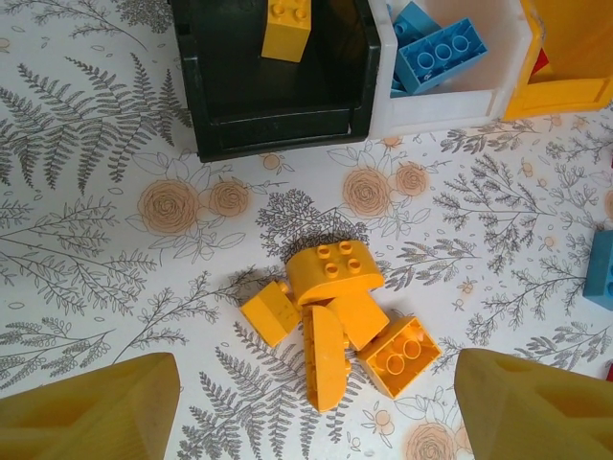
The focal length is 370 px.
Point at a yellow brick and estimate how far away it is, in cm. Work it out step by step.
Position in the image: (288, 23)
Endpoints: (267, 26), (309, 32)
Size in pixels = √((309 − 267)² + (32 − 26)²) = 42 px
Physical size ≈ 3.1 cm
Depth = focal length × physical size / size in pixels = 370 × 3.1 / 42 = 27.3 cm
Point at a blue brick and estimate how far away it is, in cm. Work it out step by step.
Position in the image: (599, 280)
Endpoints: (598, 233), (598, 304)
Size in pixels = 304 − 233 = 71 px
Physical size ≈ 6.5 cm
Depth = focal length × physical size / size in pixels = 370 × 6.5 / 71 = 33.9 cm
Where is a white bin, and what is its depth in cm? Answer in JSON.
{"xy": [471, 100], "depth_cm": 28.5}
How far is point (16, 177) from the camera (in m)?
0.239
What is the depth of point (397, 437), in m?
0.260
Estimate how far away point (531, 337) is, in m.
0.302
